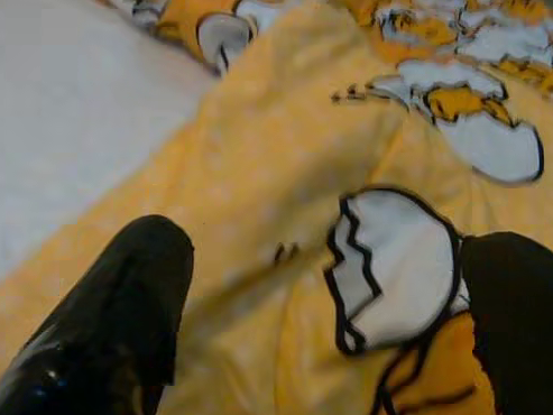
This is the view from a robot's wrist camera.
Q: Is pixel x=275, y=184 nearer to the point the photo was taken from than pixel x=61, y=105? Answer yes or no.
A: yes
Q: I want to know how far pixel x=384, y=251 is from the camera.
A: 28.6cm
Q: Check whether the distance from the camera to pixel x=283, y=33 is below 20cm. Answer yes or no.
A: no
Q: which of pixel x=104, y=79 and pixel x=386, y=389 does the camera see from farther away
A: pixel x=104, y=79
Q: Estimate the distance that separates pixel x=61, y=105 and pixel x=384, y=251.
A: 34.2cm
